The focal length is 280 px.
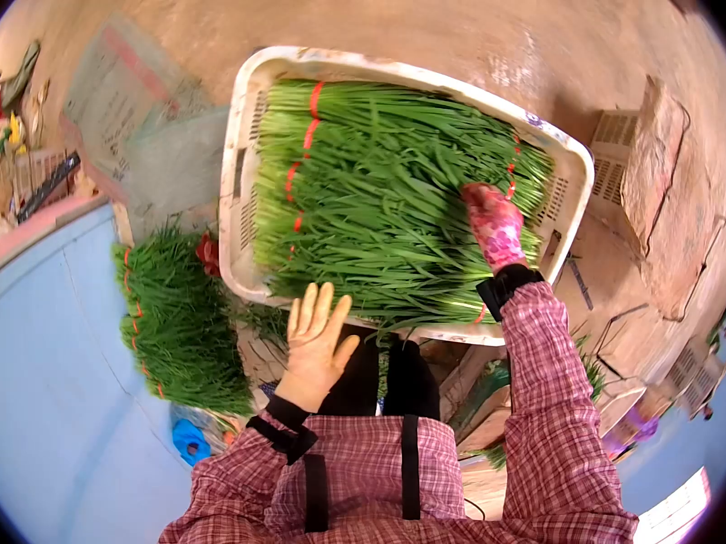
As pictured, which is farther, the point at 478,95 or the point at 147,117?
the point at 147,117

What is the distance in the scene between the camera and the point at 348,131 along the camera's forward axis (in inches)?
16.77

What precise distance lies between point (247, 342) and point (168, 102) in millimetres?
908

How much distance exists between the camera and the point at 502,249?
35.5cm

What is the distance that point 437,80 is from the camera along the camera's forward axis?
33.7 cm

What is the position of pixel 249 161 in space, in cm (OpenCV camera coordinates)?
(-21.1, -20.5, 46.4)

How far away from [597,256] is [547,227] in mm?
651

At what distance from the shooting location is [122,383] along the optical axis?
2.612 feet

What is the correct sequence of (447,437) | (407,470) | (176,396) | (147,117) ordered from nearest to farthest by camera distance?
(407,470), (447,437), (147,117), (176,396)

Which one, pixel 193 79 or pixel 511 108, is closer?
pixel 511 108

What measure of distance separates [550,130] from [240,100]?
51.1cm

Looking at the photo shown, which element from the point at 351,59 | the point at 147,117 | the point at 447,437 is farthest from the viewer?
the point at 147,117

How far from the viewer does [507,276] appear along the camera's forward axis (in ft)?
1.13

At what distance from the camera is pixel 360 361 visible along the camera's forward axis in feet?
2.21

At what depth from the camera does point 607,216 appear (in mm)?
562

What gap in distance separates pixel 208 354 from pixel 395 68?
107.8 centimetres

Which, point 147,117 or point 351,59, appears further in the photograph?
point 147,117

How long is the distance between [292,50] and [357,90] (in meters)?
0.14

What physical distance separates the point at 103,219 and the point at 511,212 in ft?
3.99

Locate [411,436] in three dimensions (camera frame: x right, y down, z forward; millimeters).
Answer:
(84, 283, 418)

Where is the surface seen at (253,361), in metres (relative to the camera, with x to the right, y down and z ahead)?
(-0.453, 0.377, 1.068)

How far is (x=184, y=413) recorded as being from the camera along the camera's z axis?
3.857 feet

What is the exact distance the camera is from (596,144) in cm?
59.6
